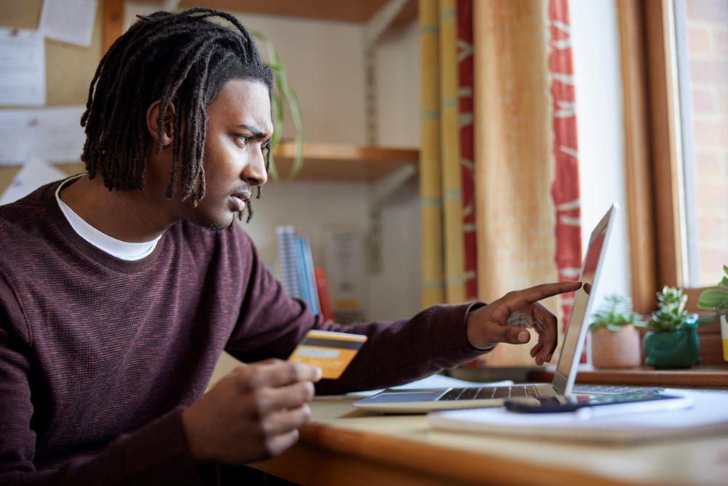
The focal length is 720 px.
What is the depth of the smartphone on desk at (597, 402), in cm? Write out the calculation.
Opposite edges: (507, 411), (690, 399)
Real size ≈ 17.1 cm
Size in pixels = √((690 - 507)² + (411 - 399)²) = 183 px
Depth = focal length × real size / size in pixels = 720 × 17.1 / 183 = 67.3 cm
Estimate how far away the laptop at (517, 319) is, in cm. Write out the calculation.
Opposite edges: (354, 405), (614, 205)
Real size ≈ 38.6 cm
Size in pixels = √((614 - 354)² + (405 - 205)²) = 328 px
Depth = focal length × real size / size in pixels = 720 × 38.6 / 328 = 84.7 cm
